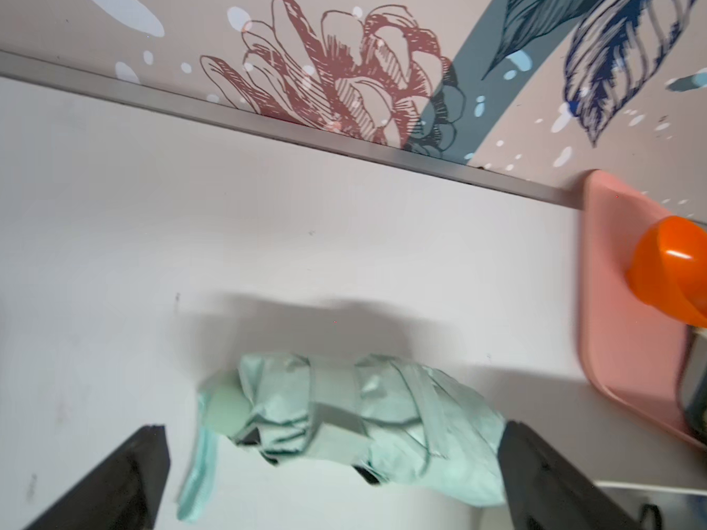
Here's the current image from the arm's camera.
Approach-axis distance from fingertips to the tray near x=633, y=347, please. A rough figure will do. 22 centimeters
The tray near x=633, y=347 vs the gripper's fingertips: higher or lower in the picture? higher
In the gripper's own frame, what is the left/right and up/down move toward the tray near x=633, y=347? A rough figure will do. right 32 centimeters, down 18 centimeters
